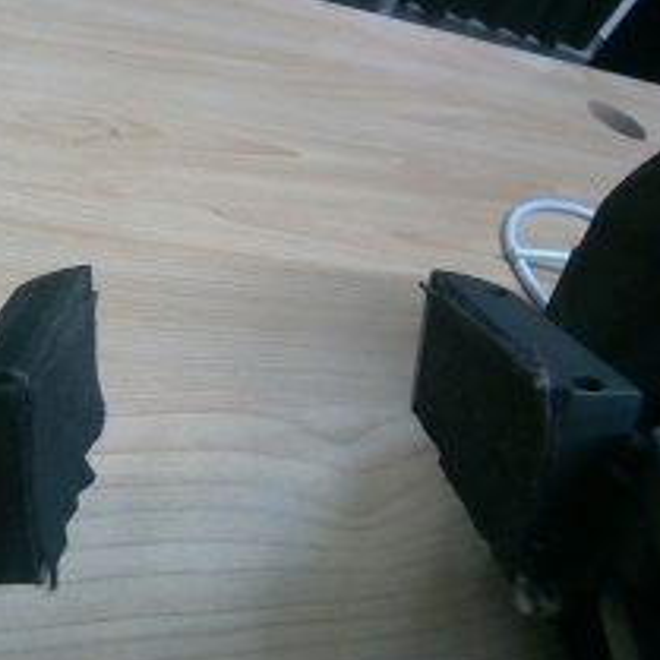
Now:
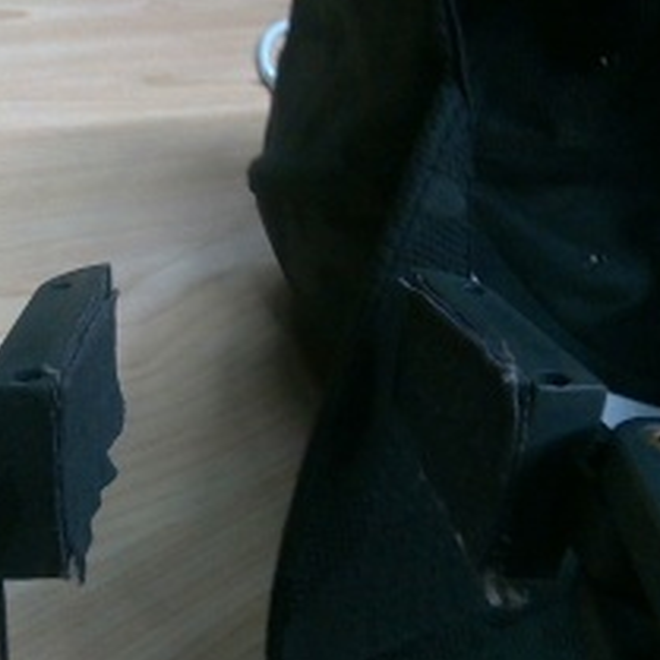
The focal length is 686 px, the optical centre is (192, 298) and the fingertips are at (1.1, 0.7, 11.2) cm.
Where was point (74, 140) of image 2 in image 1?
[326, 278]
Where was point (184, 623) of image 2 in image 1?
out of view
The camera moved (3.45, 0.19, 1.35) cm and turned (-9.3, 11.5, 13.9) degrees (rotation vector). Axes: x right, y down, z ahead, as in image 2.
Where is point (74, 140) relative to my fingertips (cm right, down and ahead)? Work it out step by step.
Match in image 1: (326, 278)
Lens distortion: small
Without the rotation = (326, 278) rotated by (9.3, -11.5, -13.9) degrees = (167, 152)
Disparity in x = 167 - 74 = 93 px
Pixels from centre = 167 - 192 = -25 px
Depth = (focal length · move right - pixels from centre · move ahead) / disparity = (686 · 3.45 - (-25) · 1.35) / 93 = (2366.7 - (-33.75)) / 93 = 2400.45 / 93 = 25.8 cm
Right of the camera = (x - centre x) · depth / focal length = (74 - 192) · 25.8 / 686 = -4.4 cm
Down from the camera = (y - centre y) · depth / focal length = (140 - 298) · 25.8 / 686 = -5.9 cm
Offset = (right, down, depth) - fingertips = (-4.4, -5.9, 25.8) - (1.1, 0.7, 11.2) = (-5.5, -6.6, 14.6) cm
Is that point where the fingertips would close? no
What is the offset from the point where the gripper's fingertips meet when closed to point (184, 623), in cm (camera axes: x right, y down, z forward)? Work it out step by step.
Match in image 1: out of view, so can't triangulate
Depth ≈ 16.4 cm
Right of the camera = (x - centre x) · depth / focal length = (184 - 192) · 16.4 / 686 = -0.2 cm
Down from the camera = (y - centre y) · depth / focal length = (623 - 298) · 16.4 / 686 = 7.8 cm
Offset = (right, down, depth) - fingertips = (-0.2, 7.8, 16.4) - (1.1, 0.7, 11.2) = (-1.3, 7.1, 5.2) cm
Is that point where the fingertips would close? no
